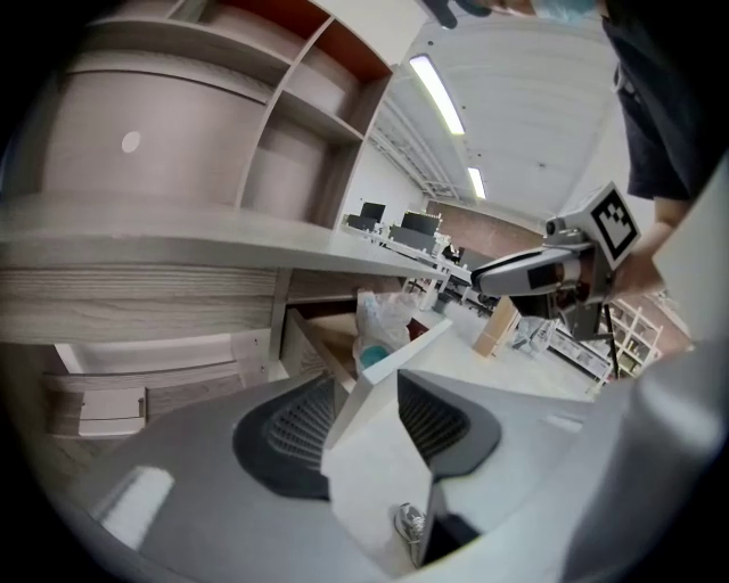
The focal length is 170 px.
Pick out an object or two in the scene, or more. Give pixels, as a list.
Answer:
- crumpled clear plastic bag [386,318]

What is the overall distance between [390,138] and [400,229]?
7.219 feet

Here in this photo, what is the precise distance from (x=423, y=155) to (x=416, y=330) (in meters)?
3.954

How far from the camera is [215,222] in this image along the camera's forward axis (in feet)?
0.300

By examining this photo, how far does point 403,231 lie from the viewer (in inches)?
97.82

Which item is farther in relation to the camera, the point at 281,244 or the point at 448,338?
the point at 448,338

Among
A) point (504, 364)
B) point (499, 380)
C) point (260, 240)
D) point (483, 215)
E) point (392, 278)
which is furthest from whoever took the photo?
point (483, 215)

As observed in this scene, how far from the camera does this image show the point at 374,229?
9.590ft

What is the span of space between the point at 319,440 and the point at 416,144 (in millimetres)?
3883

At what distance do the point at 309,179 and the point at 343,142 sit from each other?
0.496 feet

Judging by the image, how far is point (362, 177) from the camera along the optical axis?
3260mm

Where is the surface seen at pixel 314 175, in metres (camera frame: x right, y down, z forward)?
(-0.162, -0.353, 0.465)

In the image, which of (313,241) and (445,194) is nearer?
(313,241)

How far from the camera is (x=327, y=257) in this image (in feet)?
0.355

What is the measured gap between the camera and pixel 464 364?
4.610ft

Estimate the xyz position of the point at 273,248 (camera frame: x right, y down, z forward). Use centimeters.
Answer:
(-4.8, -2.1, 8.1)

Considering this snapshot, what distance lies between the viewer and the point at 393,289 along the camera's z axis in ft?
0.905

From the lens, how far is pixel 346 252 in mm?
139
